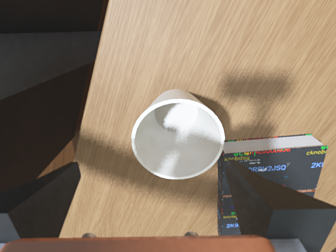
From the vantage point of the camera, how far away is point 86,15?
67.0 centimetres

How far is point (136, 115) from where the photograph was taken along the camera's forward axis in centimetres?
27.2

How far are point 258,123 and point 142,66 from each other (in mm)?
177

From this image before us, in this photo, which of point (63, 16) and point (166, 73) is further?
point (63, 16)

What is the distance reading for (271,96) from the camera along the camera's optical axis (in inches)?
10.10

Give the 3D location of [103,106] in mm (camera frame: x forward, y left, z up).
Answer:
(267, 87, 27)

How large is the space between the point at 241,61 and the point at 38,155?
2.428 feet

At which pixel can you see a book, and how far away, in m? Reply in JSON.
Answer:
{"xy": [272, 164], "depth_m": 0.265}

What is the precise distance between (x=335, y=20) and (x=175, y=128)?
22.2 cm

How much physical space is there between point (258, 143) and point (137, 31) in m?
0.22

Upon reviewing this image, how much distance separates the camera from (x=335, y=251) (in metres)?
1.45

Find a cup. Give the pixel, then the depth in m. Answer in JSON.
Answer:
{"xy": [177, 136], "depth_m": 0.269}

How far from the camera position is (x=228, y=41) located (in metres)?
0.23

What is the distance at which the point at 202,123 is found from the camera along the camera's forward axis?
0.814 ft

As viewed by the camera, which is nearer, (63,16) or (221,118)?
(221,118)

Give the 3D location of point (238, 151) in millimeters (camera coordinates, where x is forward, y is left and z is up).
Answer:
(264, -95, -34)

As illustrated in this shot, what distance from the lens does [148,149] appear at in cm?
22.5

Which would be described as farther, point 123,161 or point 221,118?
point 123,161

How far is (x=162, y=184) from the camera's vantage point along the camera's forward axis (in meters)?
0.33
